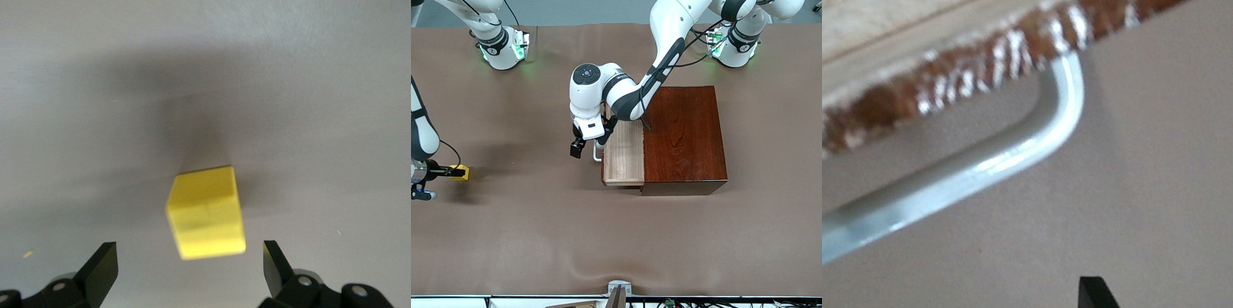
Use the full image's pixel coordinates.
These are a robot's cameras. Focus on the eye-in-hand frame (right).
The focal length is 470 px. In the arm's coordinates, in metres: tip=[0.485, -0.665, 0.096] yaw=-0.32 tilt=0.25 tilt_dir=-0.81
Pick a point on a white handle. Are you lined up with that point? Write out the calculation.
White handle: at (943, 195)
Going straight down, the gripper lands at: (911, 200)
Gap right in the picture ≈ 0.000 m
Gap up in the picture ≈ 0.047 m
Picture right, in the arm's axes = (cos(yaw), sin(yaw)) = (cos(-0.32), sin(-0.32)) = (0.949, -0.315)
Picture up, in the arm's axes = (-sin(yaw), cos(yaw)) = (0.315, 0.949)
Move = gap right · picture right + gap up · picture up = 0.000 · (0.949, -0.315) + 0.047 · (0.315, 0.949) = (0.015, 0.045) m
Target = tip + move = (0.485, -0.665) + (0.015, 0.045) = (0.500, -0.620) m
Length of the move = √(0.015² + 0.045²) = 0.047 m
Lined up (within 0.02 m)? 0.047 ≥ 0.02, so no
